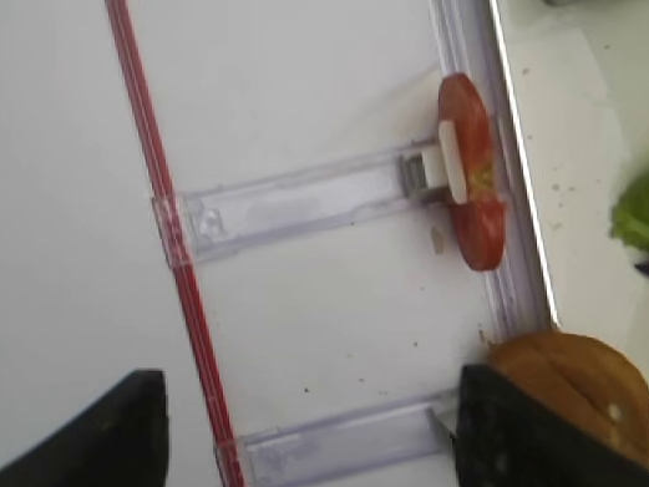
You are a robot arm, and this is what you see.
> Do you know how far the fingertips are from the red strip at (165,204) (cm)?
About 22.9 centimeters
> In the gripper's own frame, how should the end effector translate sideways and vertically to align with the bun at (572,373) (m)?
Right: 0.123 meters, down: 0.079 meters
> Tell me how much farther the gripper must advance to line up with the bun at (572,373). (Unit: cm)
About 14.5 centimeters
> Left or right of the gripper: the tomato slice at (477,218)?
Right
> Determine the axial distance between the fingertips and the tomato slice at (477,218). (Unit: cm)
About 16.3 centimeters
